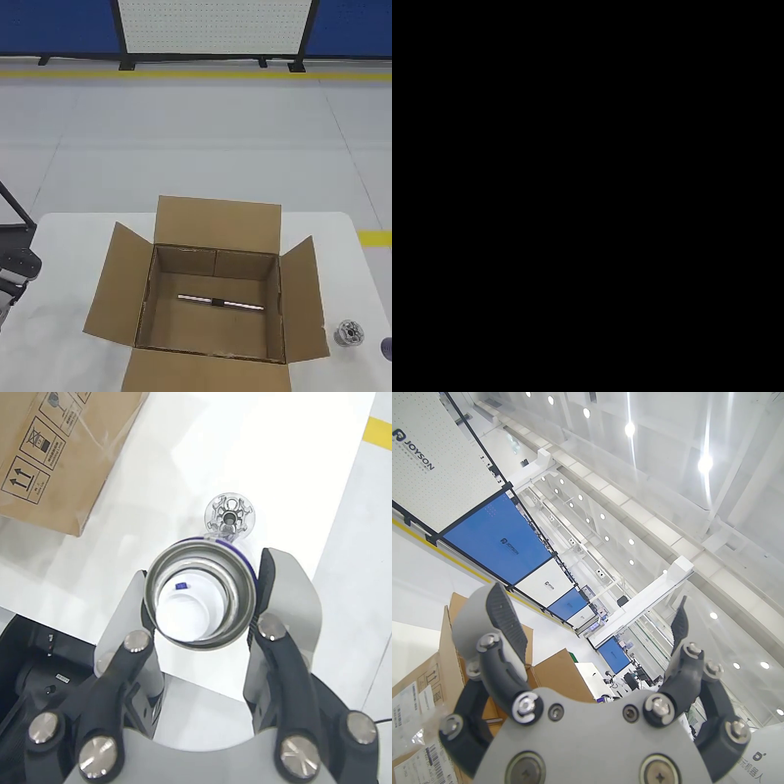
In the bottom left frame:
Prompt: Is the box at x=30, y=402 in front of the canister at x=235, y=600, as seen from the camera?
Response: nope

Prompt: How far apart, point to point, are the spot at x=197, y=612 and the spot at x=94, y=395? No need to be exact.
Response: 30cm

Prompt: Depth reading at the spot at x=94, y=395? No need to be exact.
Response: 27cm

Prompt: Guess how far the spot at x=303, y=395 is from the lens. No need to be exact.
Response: 34cm

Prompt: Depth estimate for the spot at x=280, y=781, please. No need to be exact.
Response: 6cm

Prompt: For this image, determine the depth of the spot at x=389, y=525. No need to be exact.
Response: 91cm

